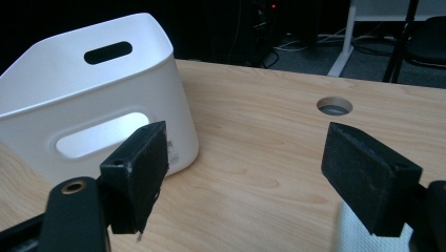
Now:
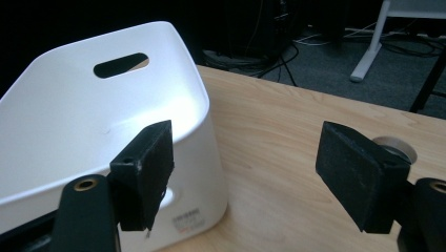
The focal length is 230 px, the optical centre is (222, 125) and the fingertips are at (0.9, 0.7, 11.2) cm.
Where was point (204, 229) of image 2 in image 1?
[179, 169]
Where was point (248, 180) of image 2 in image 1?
[218, 135]
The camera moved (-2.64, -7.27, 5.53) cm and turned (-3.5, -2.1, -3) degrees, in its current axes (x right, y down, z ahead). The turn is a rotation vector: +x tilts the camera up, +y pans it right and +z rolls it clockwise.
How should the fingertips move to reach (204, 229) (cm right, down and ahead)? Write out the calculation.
Match in image 1: (179, 169)
Lens distortion: small
Corrected for the turn = (179, 169) rotated by (3.5, 2.1, 3) degrees = (186, 152)
Parallax in y = 152 - 229 = -77 px
Pixels from centre = 152 - 125 = 27 px
Depth = (focal length × move down - pixels from centre × move ahead) / parallax = (230 × (-7.27) - 27 × 5.53) / (-77) = (-1672.1 - 149.31) / (-77) = -1821.41 / (-77) = 23.7 cm
Right of the camera = (x - centre x) × depth / focal length = (204 - 222) × 23.7 / 230 = -1.9 cm
Down from the camera = (y - centre y) × depth / focal length = (229 - 125) × 23.7 / 230 = 10.7 cm
Offset = (right, down, depth) - fingertips = (-1.9, 10.7, 23.7) - (0.9, 0.7, 11.2) = (-2.8, 10.0, 12.5) cm
Between the fingers? no
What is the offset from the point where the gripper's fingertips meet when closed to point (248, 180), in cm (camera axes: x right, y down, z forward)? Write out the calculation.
Match in image 1: (218, 135)
Lens distortion: small
Corrected for the turn = (218, 135) rotated by (3.5, 2.1, 3) degrees = (226, 121)
Parallax in y = 121 - 180 = -59 px
Pixels from centre = 121 - 125 = -4 px
Depth = (focal length × move down - pixels from centre × move ahead) / parallax = (230 × (-7.27) - (-4) × 5.53) / (-59) = (-1672.1 - (-22.12)) / (-59) = -1649.98 / (-59) = 28.0 cm
Right of the camera = (x - centre x) × depth / focal length = (248 - 222) × 28.0 / 230 = 3.2 cm
Down from the camera = (y - centre y) × depth / focal length = (180 - 125) × 28.0 / 230 = 6.7 cm
Offset = (right, down, depth) - fingertips = (3.2, 6.7, 28.0) - (0.9, 0.7, 11.2) = (2.3, 6.0, 16.8) cm
Between the fingers? no
